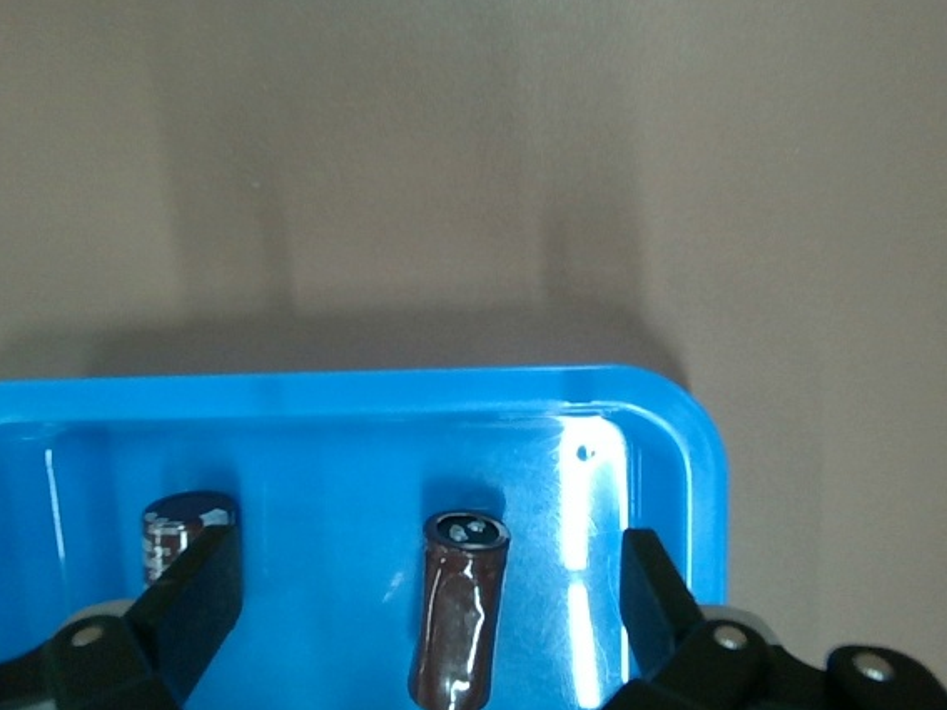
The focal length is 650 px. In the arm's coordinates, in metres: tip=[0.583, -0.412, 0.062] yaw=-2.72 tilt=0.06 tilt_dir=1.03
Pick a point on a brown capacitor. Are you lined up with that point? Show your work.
Brown capacitor: at (468, 543)
Going straight down, the gripper lands at: (452, 470)
Offset right in the picture ≈ 0.007 m
Offset up in the picture ≈ -0.015 m
Picture right, in the arm's axes = (cos(yaw), sin(yaw)) = (cos(-2.72), sin(-2.72)) = (-0.912, -0.409)
Picture up, in the arm's axes = (-sin(yaw), cos(yaw)) = (0.409, -0.912)
Move = offset right × picture right + offset up × picture up = 0.007 × (-0.912, -0.409) + (-0.015) × (0.409, -0.912) = (-0.013, 0.011) m
Goal = tip + move = (0.583, -0.412) + (-0.013, 0.011) = (0.570, -0.401) m
Length of the move = √((-0.013)² + 0.011²) = 0.017 m
Lined up (within 0.02 m)? 0.017 < 0.02, so yes
